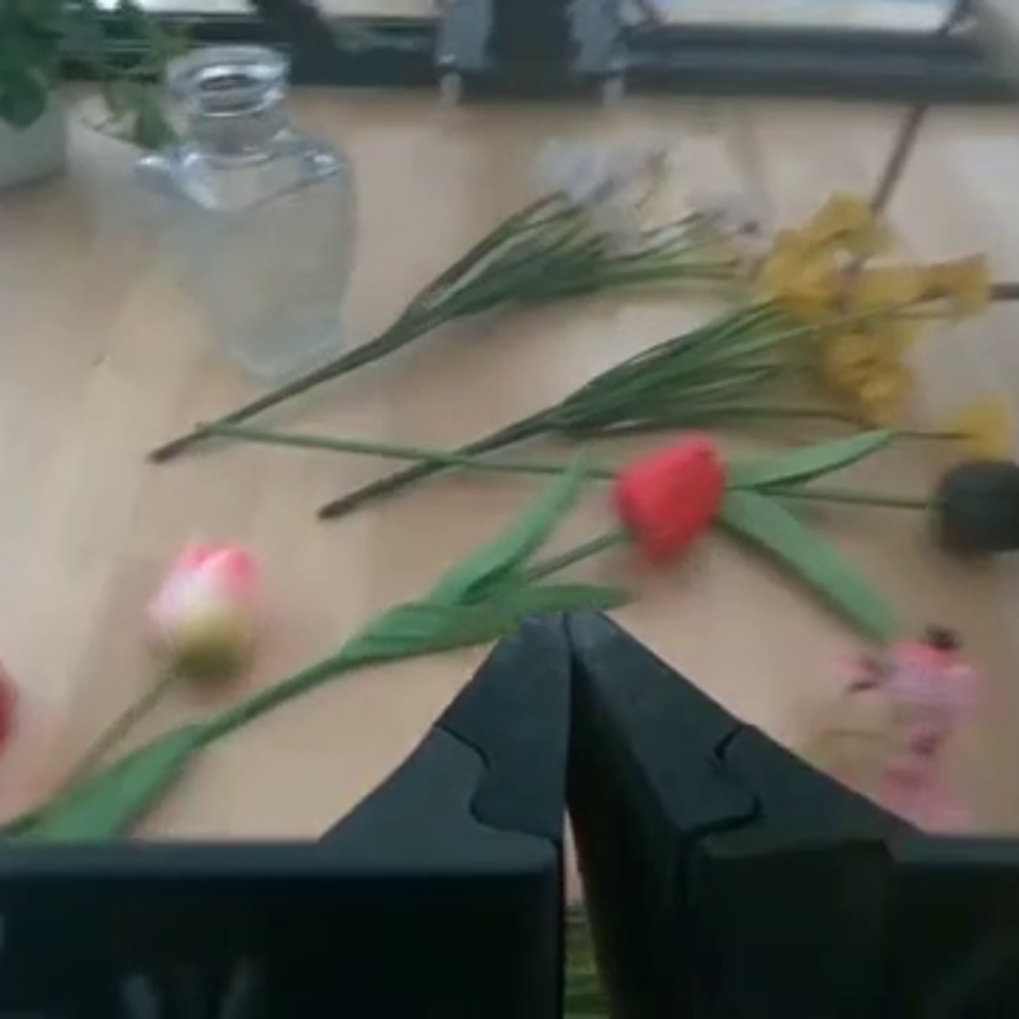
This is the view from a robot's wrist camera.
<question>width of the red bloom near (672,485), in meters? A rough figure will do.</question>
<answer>0.04 m</answer>
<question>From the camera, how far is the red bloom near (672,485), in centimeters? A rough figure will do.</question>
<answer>33 cm</answer>
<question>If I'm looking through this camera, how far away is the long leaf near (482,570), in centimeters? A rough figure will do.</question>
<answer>32 cm</answer>
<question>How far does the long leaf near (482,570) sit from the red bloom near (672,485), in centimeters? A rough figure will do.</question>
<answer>7 cm</answer>
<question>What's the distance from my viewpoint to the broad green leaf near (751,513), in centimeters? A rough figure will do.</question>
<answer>35 cm</answer>
